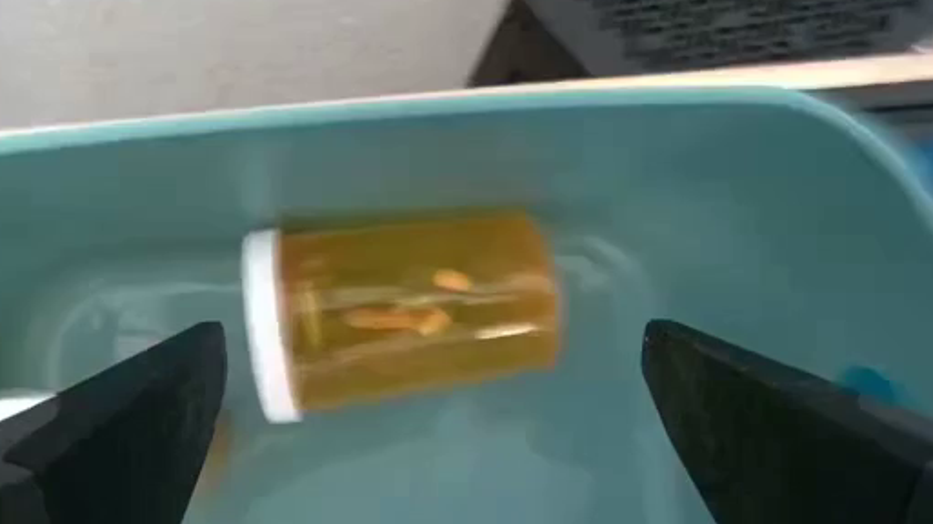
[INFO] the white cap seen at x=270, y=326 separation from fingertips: 3.4 centimeters
